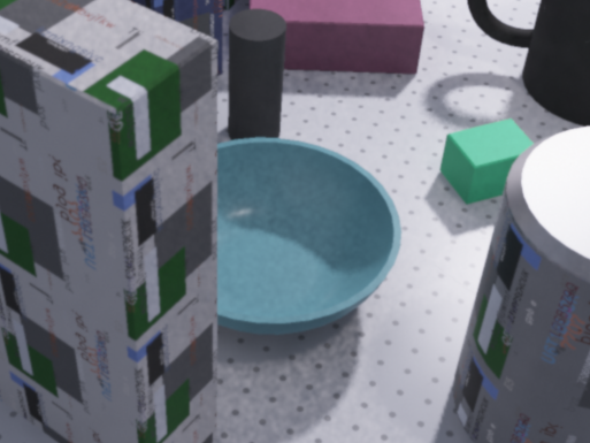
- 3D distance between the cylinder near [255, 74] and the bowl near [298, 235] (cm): 7.7
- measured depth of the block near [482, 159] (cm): 45.9
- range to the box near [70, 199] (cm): 26.4
